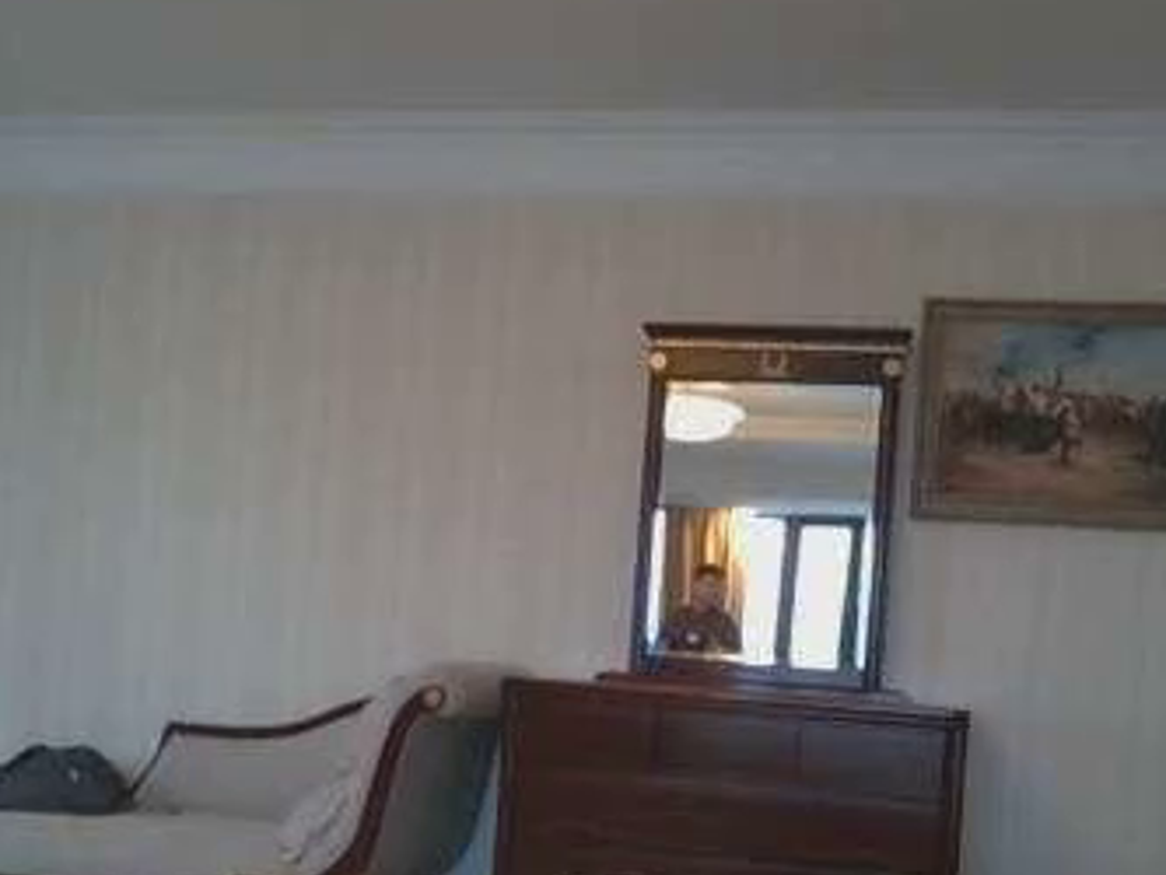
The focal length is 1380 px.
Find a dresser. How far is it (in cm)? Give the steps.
Location: (786, 796)
Opposite edges: (502, 788), (960, 810)
Size in pixels = sqrt((960 - 502)^2 + (810 - 788)^2) = 459 px
Actual size ≈ 110.3 cm
Distance = focal length * actual size / size in pixels = 1380 * 110.3 / 459 = 331.6 cm
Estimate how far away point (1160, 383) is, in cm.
354.6
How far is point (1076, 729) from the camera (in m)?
3.570
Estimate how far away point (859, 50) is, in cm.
328.2
